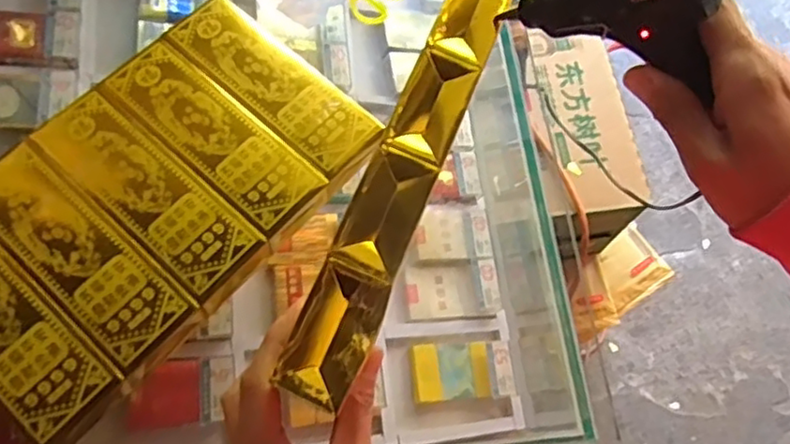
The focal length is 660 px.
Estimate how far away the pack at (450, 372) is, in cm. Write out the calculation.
Edges: (411, 372), (491, 372)
True size ~ 8.1 cm
Size in pixels = 491 - 411 = 80 px
Distance = focal length * true size / size in pixels = 660 * 8.1 / 80 = 66.8 cm
